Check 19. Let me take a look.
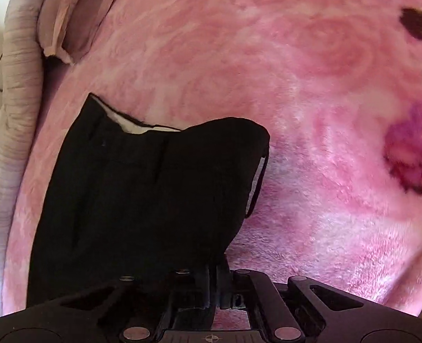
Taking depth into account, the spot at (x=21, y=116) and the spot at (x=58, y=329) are 28.8 inches apart.
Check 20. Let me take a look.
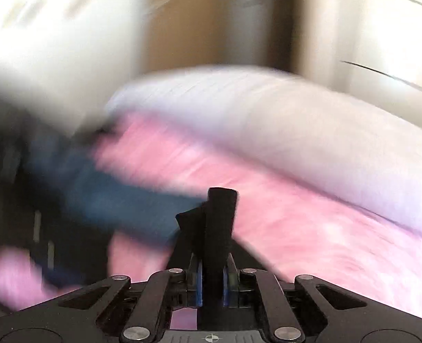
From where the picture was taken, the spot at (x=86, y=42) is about 50.3 inches away.
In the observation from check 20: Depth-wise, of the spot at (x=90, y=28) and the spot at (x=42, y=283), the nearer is the spot at (x=42, y=283).
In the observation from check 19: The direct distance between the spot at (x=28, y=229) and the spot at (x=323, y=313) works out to 26.7 inches.
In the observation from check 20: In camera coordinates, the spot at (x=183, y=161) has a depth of 21.4 inches.
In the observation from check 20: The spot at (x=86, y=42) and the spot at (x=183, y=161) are 50.3 inches apart.
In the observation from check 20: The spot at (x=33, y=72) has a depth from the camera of 43.1 inches.
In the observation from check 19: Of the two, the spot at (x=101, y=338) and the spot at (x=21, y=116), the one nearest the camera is the spot at (x=101, y=338).
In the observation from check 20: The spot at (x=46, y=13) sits 39.4 inches from the camera.
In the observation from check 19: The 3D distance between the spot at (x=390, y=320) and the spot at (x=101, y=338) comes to 3.0 inches.
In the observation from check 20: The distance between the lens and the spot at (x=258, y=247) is 14.0 inches.
